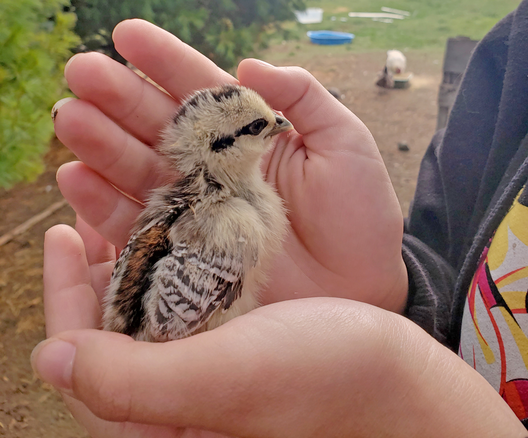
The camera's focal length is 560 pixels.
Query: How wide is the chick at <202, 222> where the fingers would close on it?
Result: 5.0 centimeters
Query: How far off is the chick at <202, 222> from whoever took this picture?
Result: 19.5 centimeters
